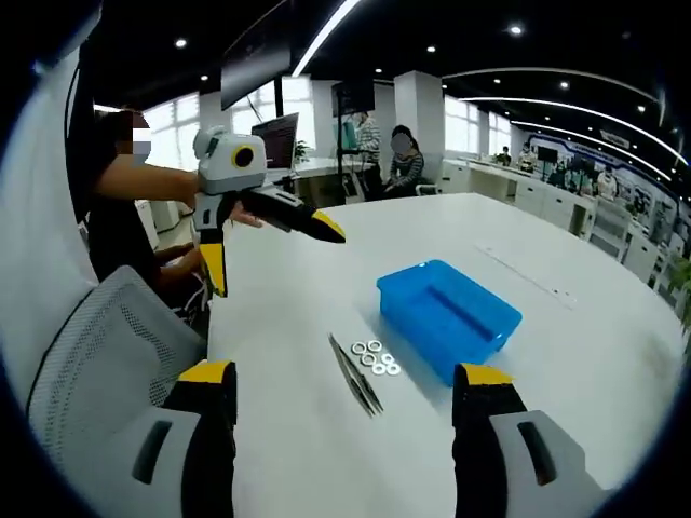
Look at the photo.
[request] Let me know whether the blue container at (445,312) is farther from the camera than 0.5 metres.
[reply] no
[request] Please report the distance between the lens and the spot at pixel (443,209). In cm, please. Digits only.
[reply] 75.5
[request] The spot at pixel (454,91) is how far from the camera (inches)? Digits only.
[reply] 145.4
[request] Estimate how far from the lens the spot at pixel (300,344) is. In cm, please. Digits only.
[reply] 27.1
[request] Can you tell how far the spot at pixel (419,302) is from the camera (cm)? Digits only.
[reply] 32.9
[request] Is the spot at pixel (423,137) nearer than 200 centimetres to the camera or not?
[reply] no
